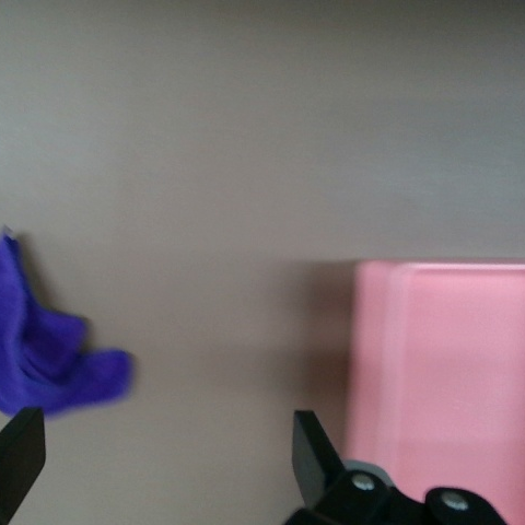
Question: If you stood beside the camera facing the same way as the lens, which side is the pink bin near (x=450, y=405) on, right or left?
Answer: right

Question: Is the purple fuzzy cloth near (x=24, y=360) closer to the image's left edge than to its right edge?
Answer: yes

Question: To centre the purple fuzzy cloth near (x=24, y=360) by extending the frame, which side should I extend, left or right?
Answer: left

